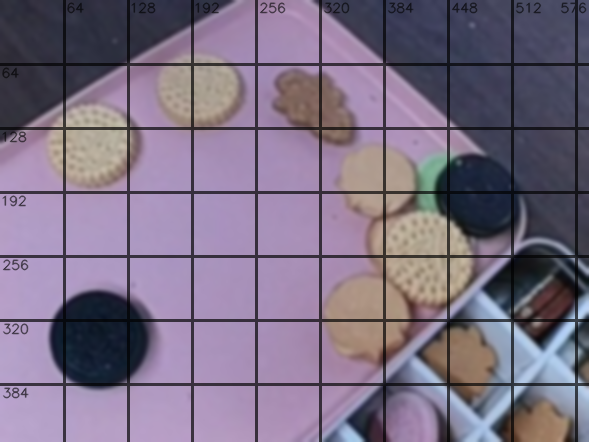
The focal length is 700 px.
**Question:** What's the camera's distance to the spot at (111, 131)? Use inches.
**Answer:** 14.1 inches or so.

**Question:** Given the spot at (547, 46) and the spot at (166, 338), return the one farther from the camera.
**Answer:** The spot at (547, 46) is more distant.

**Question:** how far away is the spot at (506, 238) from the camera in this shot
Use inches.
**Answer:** Maybe 14.1 inches.

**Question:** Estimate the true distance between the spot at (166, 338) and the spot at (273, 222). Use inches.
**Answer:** Roughly 3.2 inches.

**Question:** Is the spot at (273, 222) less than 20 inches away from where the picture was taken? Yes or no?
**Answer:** yes

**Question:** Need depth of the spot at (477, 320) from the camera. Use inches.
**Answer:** Roughly 11.9 inches from the viewpoint.

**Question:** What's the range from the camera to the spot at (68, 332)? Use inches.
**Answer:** Looks like 12.1 inches.

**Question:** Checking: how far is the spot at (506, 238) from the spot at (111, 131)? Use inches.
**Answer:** Close to 8.5 inches.

